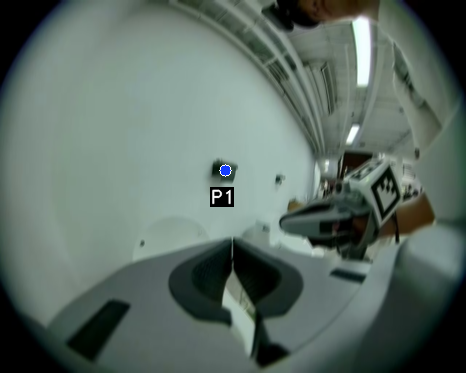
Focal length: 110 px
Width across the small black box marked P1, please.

183 mm

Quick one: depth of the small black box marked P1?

764 mm

